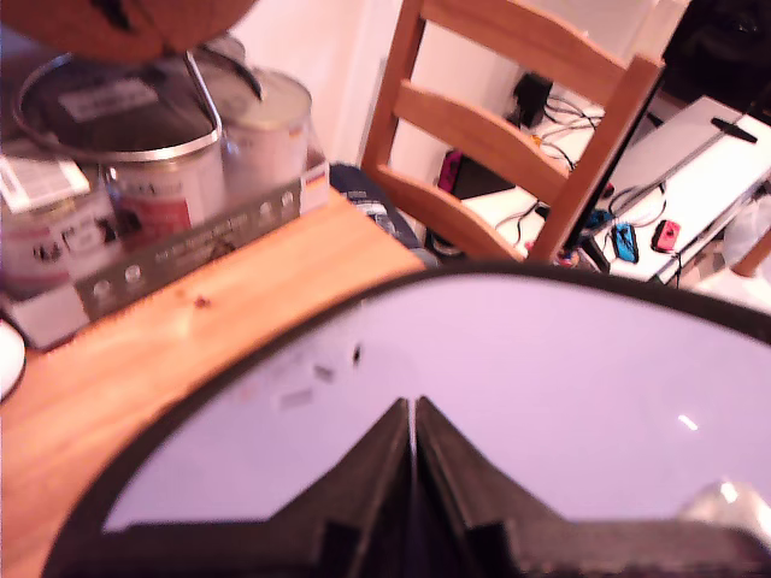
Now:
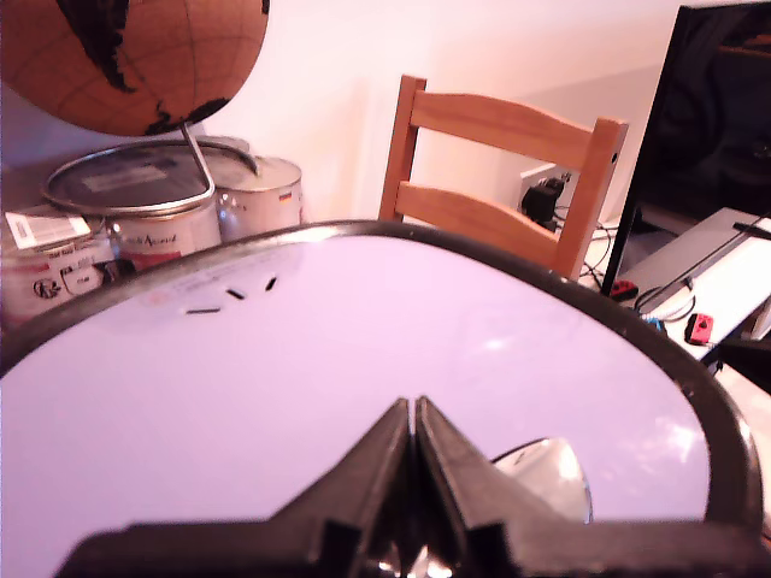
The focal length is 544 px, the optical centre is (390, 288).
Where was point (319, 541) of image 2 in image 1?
on the gripper
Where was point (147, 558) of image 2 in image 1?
on the gripper
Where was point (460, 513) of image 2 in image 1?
on the gripper
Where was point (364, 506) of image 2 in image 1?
on the gripper
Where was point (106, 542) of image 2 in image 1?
on the gripper
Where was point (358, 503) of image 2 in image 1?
on the gripper
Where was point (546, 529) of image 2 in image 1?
on the gripper
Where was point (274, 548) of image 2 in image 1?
on the gripper
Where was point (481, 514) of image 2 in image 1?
on the gripper
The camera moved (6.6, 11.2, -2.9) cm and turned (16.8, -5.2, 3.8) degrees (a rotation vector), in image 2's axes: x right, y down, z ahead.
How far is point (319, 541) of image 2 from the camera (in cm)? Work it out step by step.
Match in image 1: it moves with the camera, so can't triangulate
Depth: about 5.6 cm
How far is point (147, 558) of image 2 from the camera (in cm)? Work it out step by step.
Match in image 1: it moves with the camera, so can't triangulate
Depth: about 5.4 cm
